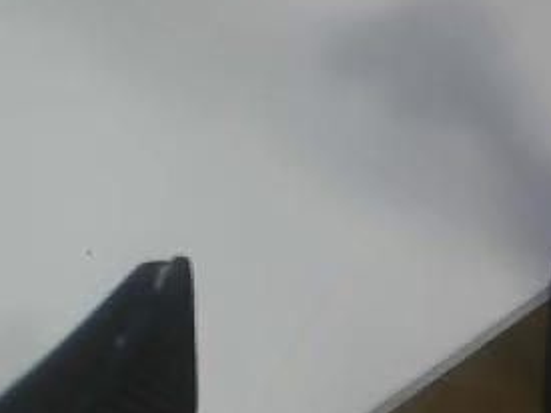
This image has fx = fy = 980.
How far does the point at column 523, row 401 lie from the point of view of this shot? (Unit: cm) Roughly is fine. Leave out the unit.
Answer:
108
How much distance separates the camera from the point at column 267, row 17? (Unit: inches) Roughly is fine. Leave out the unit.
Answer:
19
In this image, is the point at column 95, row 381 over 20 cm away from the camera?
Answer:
Nope.
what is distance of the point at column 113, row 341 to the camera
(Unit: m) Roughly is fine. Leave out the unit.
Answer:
0.10
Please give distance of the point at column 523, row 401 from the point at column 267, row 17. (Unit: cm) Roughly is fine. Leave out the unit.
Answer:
73
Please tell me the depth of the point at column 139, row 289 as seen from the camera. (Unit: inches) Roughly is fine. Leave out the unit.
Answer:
4
